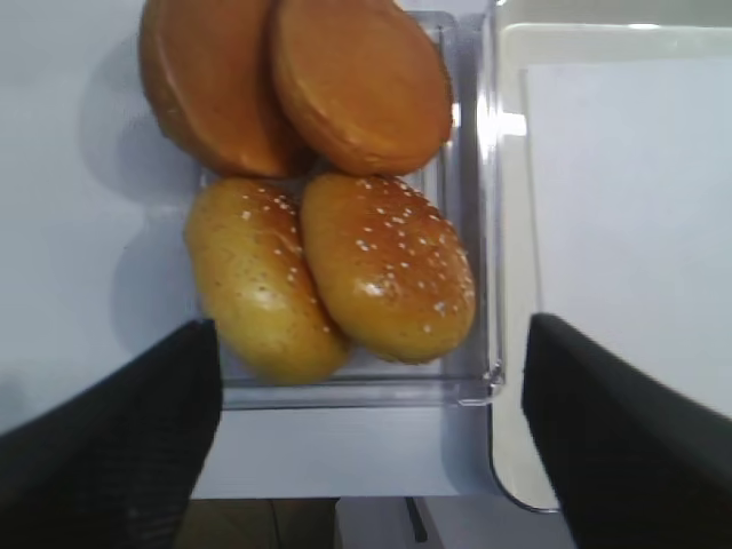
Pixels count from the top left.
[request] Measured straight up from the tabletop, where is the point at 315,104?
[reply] 73 mm
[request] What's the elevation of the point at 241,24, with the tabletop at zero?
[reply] 57 mm
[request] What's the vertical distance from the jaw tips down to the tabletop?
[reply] 171 mm
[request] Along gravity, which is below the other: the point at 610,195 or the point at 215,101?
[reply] the point at 610,195
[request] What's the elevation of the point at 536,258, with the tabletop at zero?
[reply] 0 mm
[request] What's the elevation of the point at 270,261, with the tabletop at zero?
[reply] 83 mm
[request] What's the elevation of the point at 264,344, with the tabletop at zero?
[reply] 88 mm
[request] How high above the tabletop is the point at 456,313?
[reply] 65 mm
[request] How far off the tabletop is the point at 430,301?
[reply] 75 mm
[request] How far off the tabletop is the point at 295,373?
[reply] 77 mm
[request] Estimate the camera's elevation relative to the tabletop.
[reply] 292 mm
